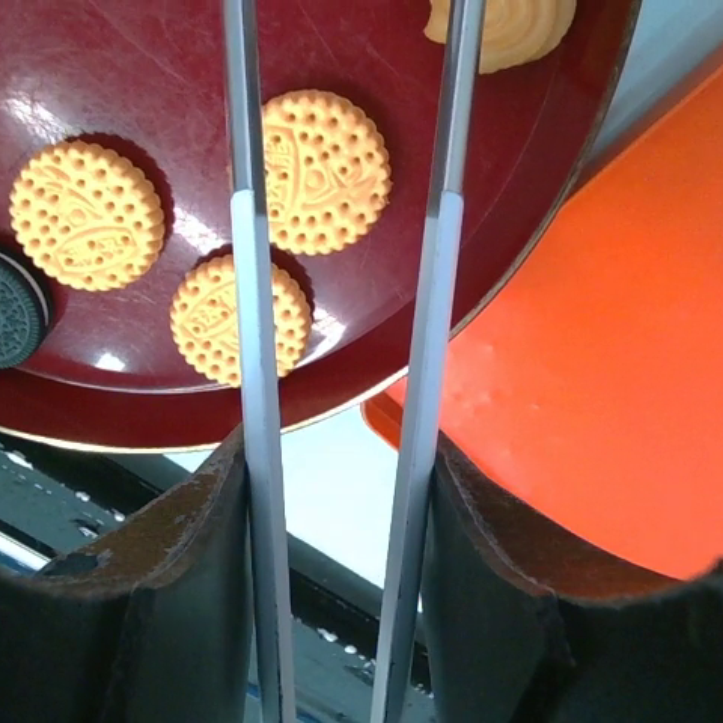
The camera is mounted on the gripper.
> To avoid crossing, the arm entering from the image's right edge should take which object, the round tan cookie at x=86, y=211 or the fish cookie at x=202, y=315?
The fish cookie.
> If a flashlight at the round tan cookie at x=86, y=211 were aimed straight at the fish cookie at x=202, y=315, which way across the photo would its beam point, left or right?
Right.
